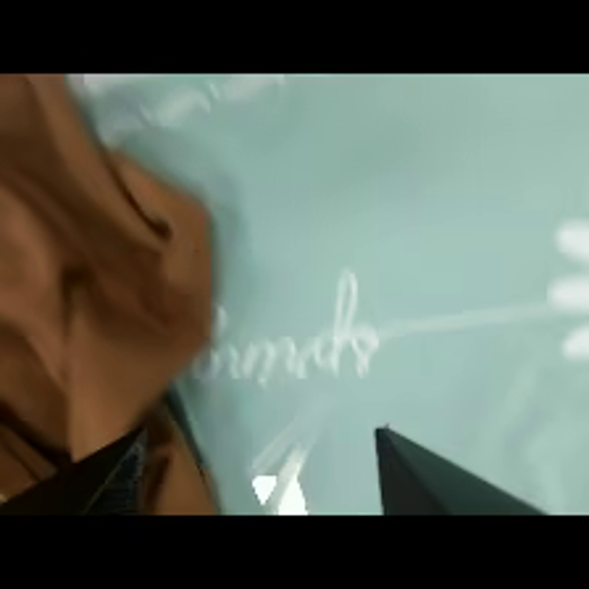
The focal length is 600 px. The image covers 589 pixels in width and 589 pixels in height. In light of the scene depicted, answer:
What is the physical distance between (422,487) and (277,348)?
13.3 cm

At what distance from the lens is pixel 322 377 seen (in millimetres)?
276

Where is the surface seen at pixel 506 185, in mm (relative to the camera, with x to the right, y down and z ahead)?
(90, -51, 216)

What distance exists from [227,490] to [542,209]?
0.207 m

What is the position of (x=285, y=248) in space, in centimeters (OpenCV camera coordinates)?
(1.3, -3.4, 26.1)

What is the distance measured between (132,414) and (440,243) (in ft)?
0.498

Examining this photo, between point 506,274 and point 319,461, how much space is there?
0.411 ft

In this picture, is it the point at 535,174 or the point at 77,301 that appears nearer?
the point at 535,174

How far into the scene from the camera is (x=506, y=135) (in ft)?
0.694

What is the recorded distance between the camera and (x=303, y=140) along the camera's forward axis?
24.3cm

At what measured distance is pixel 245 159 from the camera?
0.840ft

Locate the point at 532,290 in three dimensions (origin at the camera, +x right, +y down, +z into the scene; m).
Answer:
(0.102, -0.014, 0.224)

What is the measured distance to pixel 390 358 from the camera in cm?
25.7

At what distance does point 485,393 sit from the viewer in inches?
9.65

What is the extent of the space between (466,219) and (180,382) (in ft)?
0.536

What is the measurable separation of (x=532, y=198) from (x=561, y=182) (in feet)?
0.033

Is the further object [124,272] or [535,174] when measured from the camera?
[124,272]

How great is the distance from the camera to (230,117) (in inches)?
9.99

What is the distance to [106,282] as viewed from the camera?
0.971 feet

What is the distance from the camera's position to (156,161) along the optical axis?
10.84 inches
